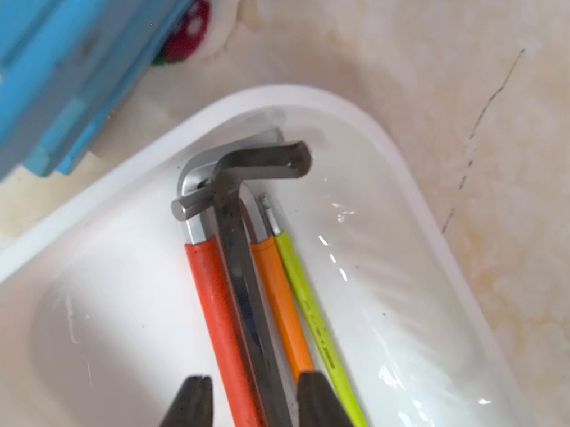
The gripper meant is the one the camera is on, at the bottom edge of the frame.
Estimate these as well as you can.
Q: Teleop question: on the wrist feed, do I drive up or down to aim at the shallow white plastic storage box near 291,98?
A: up
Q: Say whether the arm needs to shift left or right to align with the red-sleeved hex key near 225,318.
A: left
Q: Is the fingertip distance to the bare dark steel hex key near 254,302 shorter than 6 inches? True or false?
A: true
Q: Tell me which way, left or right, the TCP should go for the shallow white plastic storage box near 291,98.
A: right
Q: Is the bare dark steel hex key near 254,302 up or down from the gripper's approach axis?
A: down
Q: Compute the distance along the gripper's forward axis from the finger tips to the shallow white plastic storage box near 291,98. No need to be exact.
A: 2 inches
